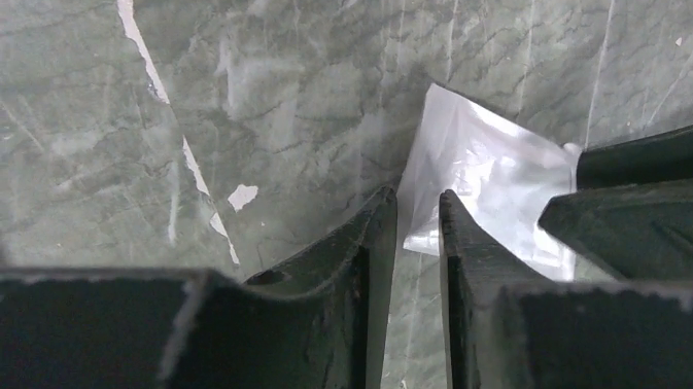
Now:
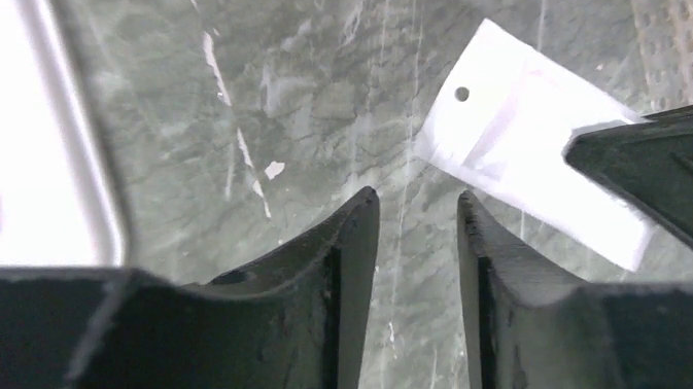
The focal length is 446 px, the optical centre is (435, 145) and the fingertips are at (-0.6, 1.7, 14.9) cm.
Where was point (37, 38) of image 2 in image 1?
out of view
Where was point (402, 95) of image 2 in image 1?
[428, 82]
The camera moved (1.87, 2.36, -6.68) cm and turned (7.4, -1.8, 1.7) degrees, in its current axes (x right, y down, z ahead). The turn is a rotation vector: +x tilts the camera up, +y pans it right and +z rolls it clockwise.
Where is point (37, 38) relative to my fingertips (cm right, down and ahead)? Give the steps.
Match in image 1: out of view, so can't triangulate
Depth by eye ~ 15.2 cm
Right of the camera ~ -13.8 cm
Down from the camera ~ -3.7 cm
From the fingertips = (right, down, depth) - fingertips = (-13.8, -3.7, 15.2) - (-0.6, 1.7, 14.9) = (-13.2, -5.4, 0.3) cm
Is that point where the fingertips would close? no
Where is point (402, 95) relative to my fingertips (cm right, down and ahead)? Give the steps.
Match in image 1: (428, 82)
Lens distortion: small
Corrected for the turn = (428, 82) rotated by (-7.4, 1.8, -1.7) degrees = (441, 140)
Shift in y = 140 - 95 = 45 px
Pixels from centre = 140 - 145 = -5 px
Depth = (focal length * move down - pixels from centre * move ahead) / shift = (446 * 2.36 - (-5) * (-6.68)) / 45 = (1052.56 - 33.4) / 45 = 1019.16 / 45 = 22.6 cm
Right of the camera = (x - centre x) * depth / focal length = (402 - 435) * 22.6 / 446 = -1.7 cm
Down from the camera = (y - centre y) * depth / focal length = (95 - 145) * 22.6 / 446 = -2.5 cm
From the fingertips = (right, down, depth) - fingertips = (-1.7, -2.5, 22.6) - (-0.6, 1.7, 14.9) = (-1.1, -4.2, 7.7) cm
Is that point where the fingertips would close? no
